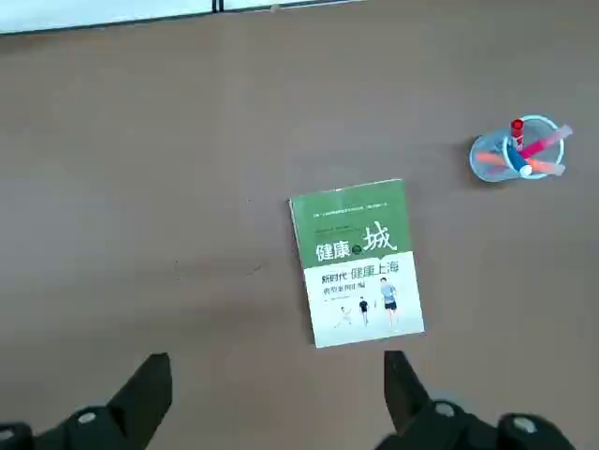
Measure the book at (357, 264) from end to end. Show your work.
True size ≈ 23.9 cm
Edges: (345, 188), (370, 339)
Size in pixels = √((370 - 345)² + (339 - 188)²) = 153 px
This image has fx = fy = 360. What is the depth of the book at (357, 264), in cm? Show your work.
Distance = focal length × true size / size in pixels = 360 × 23.9 / 153 = 56.2 cm
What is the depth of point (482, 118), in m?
0.607
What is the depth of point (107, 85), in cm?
58.1
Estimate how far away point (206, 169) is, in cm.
59.1
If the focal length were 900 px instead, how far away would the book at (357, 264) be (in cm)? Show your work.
Distance = focal length × true size / size in pixels = 900 × 23.9 / 153 = 140.6 cm
